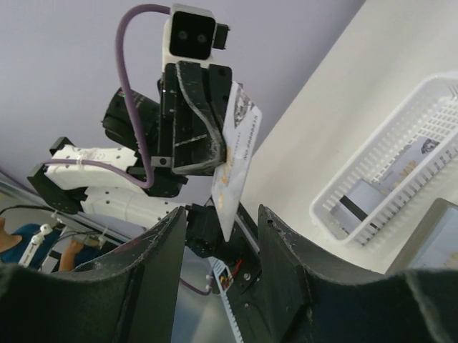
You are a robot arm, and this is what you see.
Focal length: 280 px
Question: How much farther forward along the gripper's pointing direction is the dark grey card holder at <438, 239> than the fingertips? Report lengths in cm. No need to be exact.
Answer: 5 centimetres.

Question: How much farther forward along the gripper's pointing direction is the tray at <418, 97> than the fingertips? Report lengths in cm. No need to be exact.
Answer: 26 centimetres.

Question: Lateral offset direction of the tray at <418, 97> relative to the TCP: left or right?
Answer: Right.

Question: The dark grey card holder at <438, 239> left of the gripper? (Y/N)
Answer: N.

